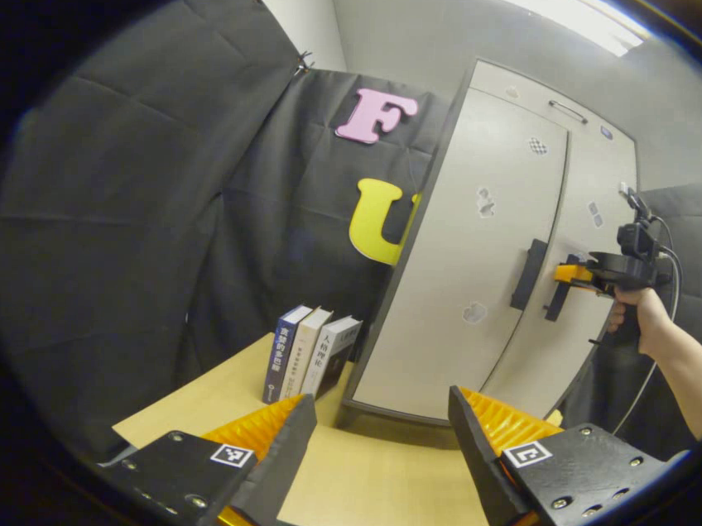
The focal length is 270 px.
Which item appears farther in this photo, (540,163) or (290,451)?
(540,163)

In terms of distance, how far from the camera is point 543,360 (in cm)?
46.1

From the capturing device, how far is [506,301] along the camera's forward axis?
1.539 ft

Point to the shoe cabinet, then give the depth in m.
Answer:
[482,236], 0.463 m

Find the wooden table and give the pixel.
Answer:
(382, 492)

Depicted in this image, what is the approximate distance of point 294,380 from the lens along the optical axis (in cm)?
57.4

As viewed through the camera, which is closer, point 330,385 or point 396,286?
point 396,286

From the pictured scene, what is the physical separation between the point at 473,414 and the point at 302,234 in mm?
944

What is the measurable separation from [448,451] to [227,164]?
1.366 m

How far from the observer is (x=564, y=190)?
0.420 metres

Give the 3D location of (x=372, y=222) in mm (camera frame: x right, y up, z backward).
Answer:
(76, 172, -963)

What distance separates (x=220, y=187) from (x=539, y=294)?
1147 mm

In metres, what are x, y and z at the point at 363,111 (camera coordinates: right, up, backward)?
(0.036, 0.757, -0.987)

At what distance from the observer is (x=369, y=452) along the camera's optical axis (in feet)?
1.639

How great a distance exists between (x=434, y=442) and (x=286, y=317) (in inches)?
22.94

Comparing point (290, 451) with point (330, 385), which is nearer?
point (290, 451)

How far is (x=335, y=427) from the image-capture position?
0.567 m

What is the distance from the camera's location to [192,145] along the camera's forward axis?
2.404 feet

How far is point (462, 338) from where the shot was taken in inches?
19.27
